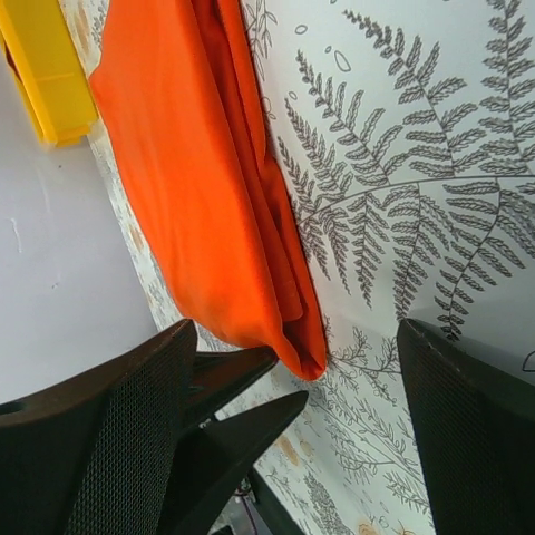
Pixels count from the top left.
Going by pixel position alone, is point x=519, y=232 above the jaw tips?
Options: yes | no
yes
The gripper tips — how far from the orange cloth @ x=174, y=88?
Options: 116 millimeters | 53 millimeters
116 millimeters
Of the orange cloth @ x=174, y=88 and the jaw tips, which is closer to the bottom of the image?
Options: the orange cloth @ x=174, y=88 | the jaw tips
the jaw tips
